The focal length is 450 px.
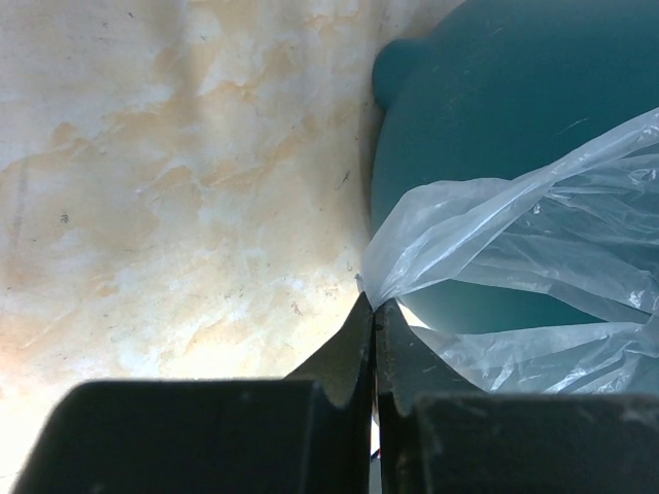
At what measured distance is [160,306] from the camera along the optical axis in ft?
0.59

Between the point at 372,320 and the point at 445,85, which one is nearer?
the point at 372,320

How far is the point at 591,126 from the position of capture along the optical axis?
5.10 inches

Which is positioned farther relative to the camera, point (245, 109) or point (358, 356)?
point (245, 109)

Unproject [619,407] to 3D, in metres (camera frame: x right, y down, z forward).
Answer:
(0.022, 0.012, 0.031)

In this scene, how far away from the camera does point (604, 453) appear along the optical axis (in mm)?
29

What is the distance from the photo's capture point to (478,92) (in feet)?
0.53

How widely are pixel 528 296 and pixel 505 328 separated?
0.053ft

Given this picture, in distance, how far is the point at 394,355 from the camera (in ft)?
0.31

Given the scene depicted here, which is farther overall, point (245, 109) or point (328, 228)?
point (328, 228)

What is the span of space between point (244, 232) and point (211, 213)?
0.060 ft

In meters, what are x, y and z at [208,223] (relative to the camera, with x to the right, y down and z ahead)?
(-0.047, -0.009, 0.181)

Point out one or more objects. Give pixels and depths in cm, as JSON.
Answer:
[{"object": "trash bag", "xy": [592, 206], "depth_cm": 13.7}, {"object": "trash bin", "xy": [551, 62], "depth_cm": 14.3}]

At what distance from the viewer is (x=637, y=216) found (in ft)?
0.43

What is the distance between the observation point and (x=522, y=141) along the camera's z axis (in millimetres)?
145

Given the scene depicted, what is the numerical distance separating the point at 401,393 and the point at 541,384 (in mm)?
96

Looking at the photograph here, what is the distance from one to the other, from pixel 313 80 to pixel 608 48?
113 mm

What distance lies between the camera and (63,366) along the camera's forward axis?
161mm
